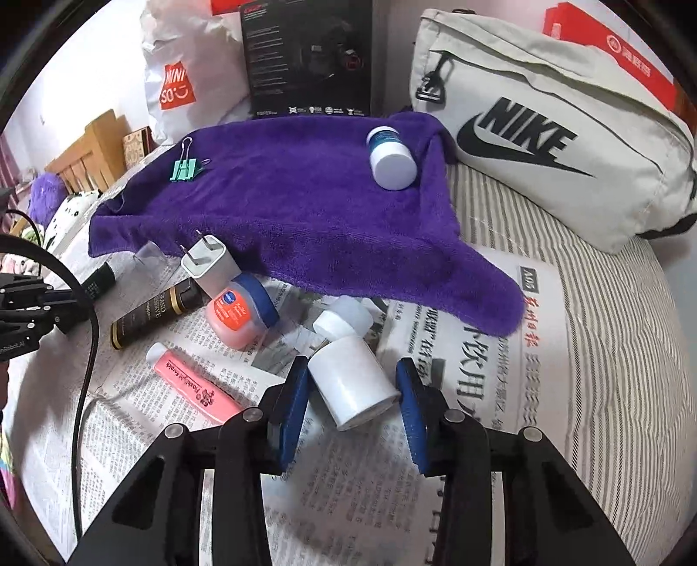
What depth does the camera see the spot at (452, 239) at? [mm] 121 millimeters
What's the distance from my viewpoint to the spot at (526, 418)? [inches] 4.1 inches
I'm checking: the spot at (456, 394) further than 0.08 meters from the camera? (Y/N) Y
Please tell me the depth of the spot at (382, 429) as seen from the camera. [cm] 10.9 centimeters
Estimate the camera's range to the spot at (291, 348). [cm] 13.5 centimeters
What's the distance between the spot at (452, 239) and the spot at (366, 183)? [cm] 12.5 centimeters
